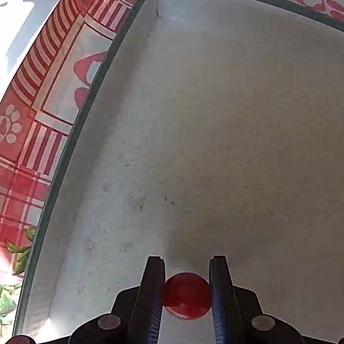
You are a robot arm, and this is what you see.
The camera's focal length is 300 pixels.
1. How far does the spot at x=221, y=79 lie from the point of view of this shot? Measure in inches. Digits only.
6.5
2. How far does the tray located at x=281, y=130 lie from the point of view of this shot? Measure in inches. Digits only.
6.1
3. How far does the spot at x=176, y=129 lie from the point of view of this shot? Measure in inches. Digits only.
6.2
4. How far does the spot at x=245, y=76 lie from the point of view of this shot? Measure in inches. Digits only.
6.6
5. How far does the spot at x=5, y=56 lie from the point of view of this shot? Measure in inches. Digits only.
34.2
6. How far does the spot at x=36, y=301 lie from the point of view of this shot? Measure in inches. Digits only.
4.5
